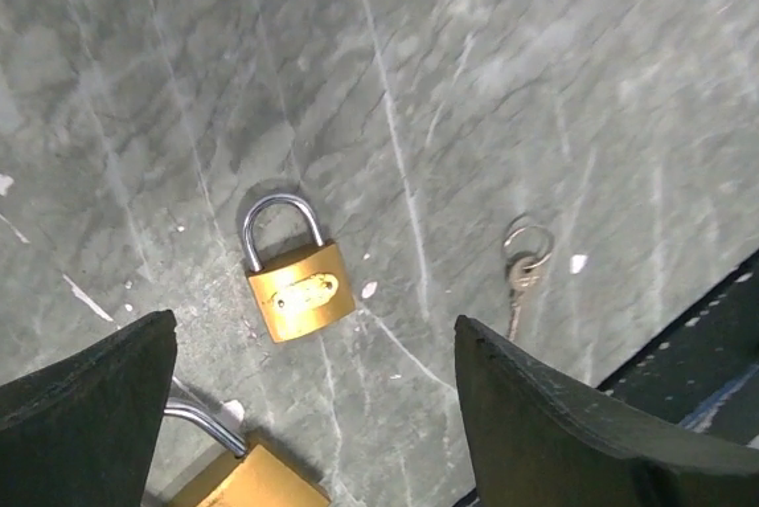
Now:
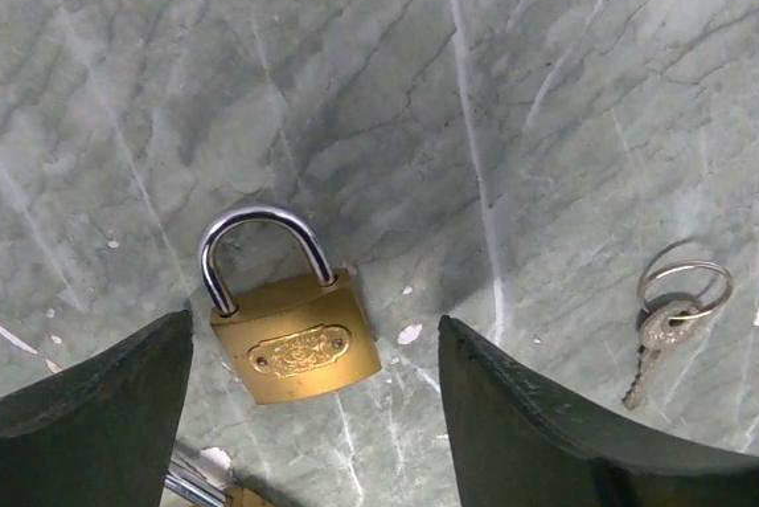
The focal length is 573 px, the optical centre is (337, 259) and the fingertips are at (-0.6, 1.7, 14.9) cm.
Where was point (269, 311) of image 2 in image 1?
[286, 265]
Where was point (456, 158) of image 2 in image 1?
[390, 165]
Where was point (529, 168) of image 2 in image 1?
[431, 171]
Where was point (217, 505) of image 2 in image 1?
[238, 444]
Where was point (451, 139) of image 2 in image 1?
[387, 153]
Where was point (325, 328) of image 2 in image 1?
[322, 275]
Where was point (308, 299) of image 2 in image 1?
[311, 255]
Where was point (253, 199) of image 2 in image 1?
[274, 193]
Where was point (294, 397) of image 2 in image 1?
[300, 334]
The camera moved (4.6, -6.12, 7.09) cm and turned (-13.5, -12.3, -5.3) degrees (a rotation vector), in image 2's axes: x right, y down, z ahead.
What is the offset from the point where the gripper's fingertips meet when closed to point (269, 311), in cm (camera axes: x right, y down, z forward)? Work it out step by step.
Same point in image 1: (286, 265)
Lens distortion: small
With the camera's turn undone = (286, 265) rotated by (13.5, 12.3, 5.3) degrees = (416, 128)
Disparity in y = 128 - 311 = -183 px
Pixels from centre = 128 - 259 = -131 px
Depth = (focal length * move down - pixels from centre * move ahead) / disparity = (573 * (-6.12) - (-131) * 7.09) / (-183) = (-3506.76 - (-928.79)) / (-183) = -2577.97 / (-183) = 14.1 cm
Right of the camera = (x - centre x) * depth / focal length = (269 - 337) * 14.1 / 573 = -1.7 cm
Down from the camera = (y - centre y) * depth / focal length = (311 - 259) * 14.1 / 573 = 1.3 cm
Offset = (right, down, depth) - fingertips = (-1.7, 1.3, 14.1) - (-0.6, 1.7, 14.9) = (-1.1, -0.4, -0.8) cm
Between the fingers? yes
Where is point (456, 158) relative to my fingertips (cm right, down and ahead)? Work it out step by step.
Same point in image 1: (390, 165)
Lens distortion: small
With the camera's turn undone = (390, 165) rotated by (13.5, 12.3, 5.3) degrees = (544, 21)
Disparity in y = 21 - 158 = -137 px
Pixels from centre = 21 - 259 = -238 px
Depth = (focal length * move down - pixels from centre * move ahead) / disparity = (573 * (-6.12) - (-238) * 7.09) / (-137) = (-3506.76 - (-1687.42)) / (-137) = -1819.34 / (-137) = 13.3 cm
Right of the camera = (x - centre x) * depth / focal length = (456 - 337) * 13.3 / 573 = 2.8 cm
Down from the camera = (y - centre y) * depth / focal length = (158 - 259) * 13.3 / 573 = -2.3 cm
Offset = (right, down, depth) - fingertips = (2.8, -2.3, 13.3) - (-0.6, 1.7, 14.9) = (3.4, -4.0, -1.6) cm
Between the fingers? no
